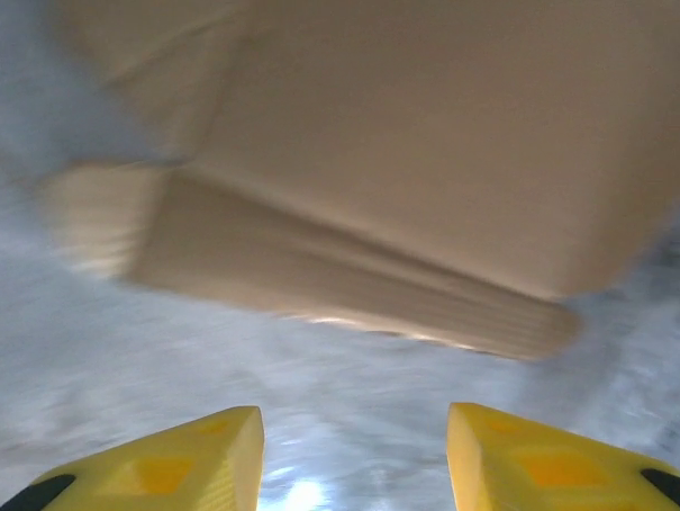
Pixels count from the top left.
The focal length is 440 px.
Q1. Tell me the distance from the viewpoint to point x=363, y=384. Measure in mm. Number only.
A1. 267

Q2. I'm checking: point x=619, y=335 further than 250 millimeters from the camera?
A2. Yes.

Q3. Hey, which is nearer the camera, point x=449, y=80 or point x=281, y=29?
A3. point x=281, y=29

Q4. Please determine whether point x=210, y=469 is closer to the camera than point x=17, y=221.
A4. Yes.

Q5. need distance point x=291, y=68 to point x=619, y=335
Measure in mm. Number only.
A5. 375

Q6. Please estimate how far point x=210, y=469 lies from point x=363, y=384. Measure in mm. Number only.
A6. 210

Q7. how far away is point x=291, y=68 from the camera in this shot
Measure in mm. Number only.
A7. 161

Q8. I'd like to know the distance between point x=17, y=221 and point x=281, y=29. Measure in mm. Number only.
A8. 111

